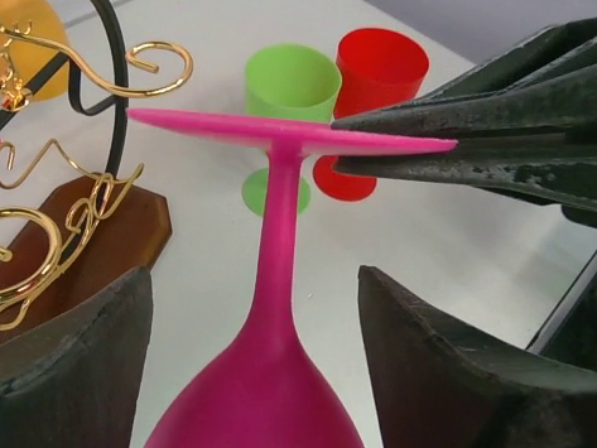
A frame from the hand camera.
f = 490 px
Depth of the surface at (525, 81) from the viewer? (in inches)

5.1 inches or so.

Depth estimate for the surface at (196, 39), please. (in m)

About 0.699 metres from the camera.

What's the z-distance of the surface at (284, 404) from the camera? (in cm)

It's about 11.6 centimetres away.

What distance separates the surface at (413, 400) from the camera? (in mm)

It's roughly 100 millimetres from the lens.

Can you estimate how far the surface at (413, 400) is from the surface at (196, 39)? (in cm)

Roughly 69.3 centimetres in a straight line.

